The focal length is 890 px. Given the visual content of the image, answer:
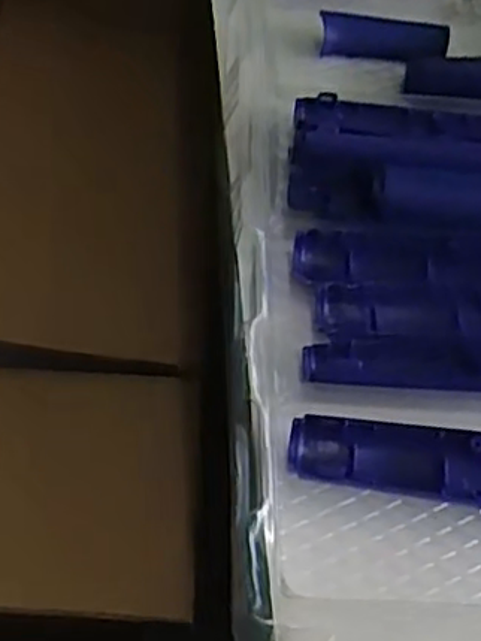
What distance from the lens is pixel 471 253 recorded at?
19.15 inches

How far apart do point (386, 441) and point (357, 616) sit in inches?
3.51

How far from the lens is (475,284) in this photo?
0.477 meters

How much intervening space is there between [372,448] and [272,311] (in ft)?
0.309

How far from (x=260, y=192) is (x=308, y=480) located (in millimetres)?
178

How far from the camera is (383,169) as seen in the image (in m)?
0.498

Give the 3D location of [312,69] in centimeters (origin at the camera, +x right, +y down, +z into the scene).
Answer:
(4.6, -16.1, 58.8)

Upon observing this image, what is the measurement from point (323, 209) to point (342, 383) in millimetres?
110

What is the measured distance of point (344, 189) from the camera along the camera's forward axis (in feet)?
1.631

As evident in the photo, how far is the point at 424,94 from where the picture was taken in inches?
22.49

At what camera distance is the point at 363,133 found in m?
0.528

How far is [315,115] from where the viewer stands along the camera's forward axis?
0.537 meters

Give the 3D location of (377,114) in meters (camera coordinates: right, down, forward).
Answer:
(0.082, -0.124, 0.551)

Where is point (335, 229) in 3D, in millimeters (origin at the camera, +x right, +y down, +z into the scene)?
(51, -49, 491)

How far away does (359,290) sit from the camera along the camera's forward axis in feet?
1.547

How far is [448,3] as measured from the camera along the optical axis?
0.661 metres

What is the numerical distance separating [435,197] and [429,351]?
0.092m
